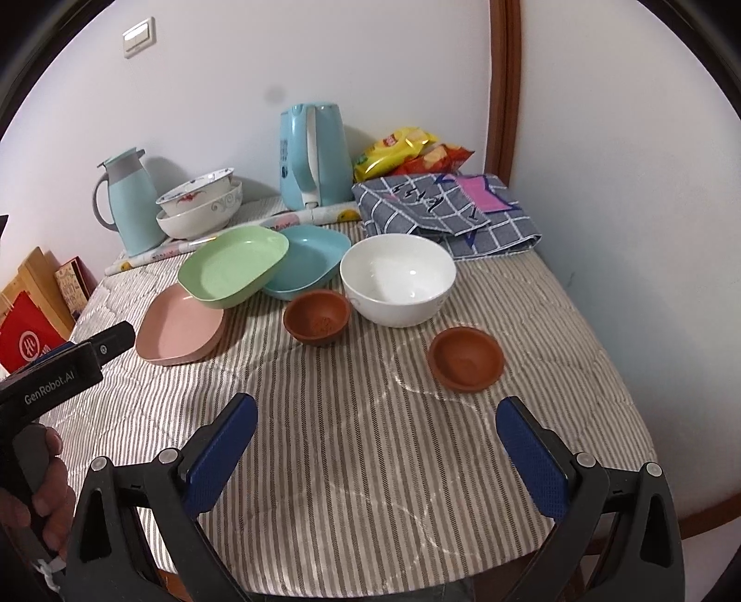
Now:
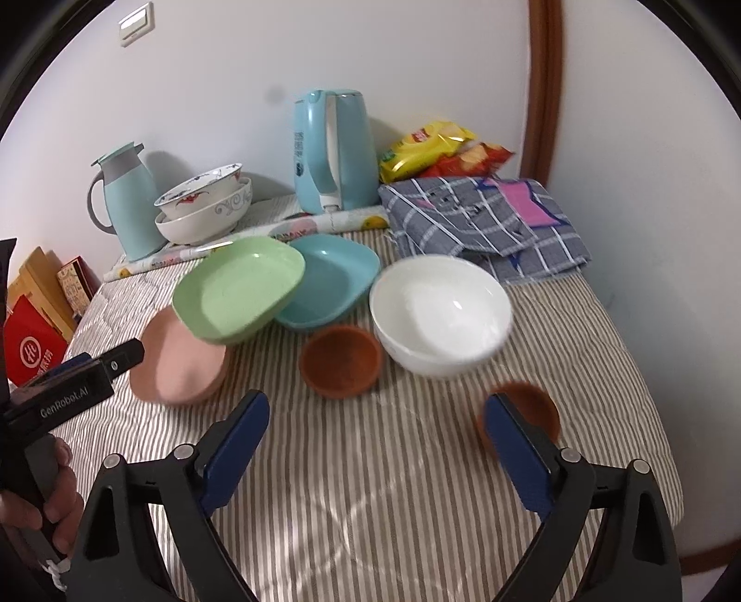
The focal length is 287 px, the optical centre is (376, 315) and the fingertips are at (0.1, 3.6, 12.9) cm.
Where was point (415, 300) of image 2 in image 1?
[378, 268]
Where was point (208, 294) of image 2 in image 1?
[206, 273]
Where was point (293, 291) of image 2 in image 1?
[278, 265]
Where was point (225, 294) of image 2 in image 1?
[221, 272]
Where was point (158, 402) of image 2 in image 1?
[160, 364]
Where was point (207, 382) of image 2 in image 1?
[206, 342]
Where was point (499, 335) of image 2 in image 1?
[450, 294]
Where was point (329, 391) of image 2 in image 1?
[307, 338]
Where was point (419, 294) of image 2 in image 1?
[381, 264]
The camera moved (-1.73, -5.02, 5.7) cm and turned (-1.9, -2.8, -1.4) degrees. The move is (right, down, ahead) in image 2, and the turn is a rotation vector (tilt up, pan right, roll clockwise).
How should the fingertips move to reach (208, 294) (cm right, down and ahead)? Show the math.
Match in image 1: (206, 273)
Lens distortion: too large to triangulate
Estimated depth ~ 29.8 cm
Right of the camera ~ -20.0 cm
Down from the camera ~ -2.5 cm
Offset = (right, down, depth) - fingertips = (-20.0, -2.5, 29.8) - (0.1, 3.6, 12.9) = (-20.1, -6.1, 16.9) cm
If I closed now, would that point be between the fingertips? no
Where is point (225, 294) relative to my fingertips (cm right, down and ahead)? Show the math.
Match in image 1: (221, 272)
Lens distortion: too large to triangulate
Estimated depth ~ 29.7 cm
Right of the camera ~ -17.3 cm
Down from the camera ~ -2.5 cm
Offset = (right, down, depth) - fingertips = (-17.3, -2.5, 29.7) - (0.1, 3.6, 12.9) = (-17.4, -6.1, 16.8) cm
If I closed now, would that point be between the fingertips? no
